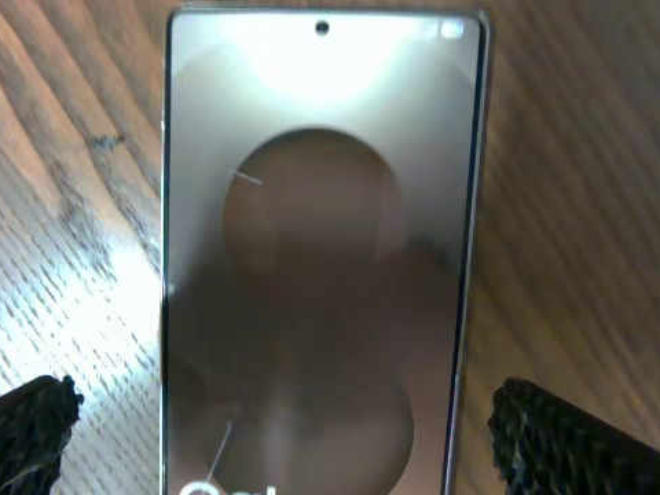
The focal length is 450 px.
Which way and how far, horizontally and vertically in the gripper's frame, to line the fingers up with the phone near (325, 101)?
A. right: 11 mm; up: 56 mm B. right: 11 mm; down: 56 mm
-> A. right: 11 mm; up: 56 mm
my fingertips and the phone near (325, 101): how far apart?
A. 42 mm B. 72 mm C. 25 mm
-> B. 72 mm
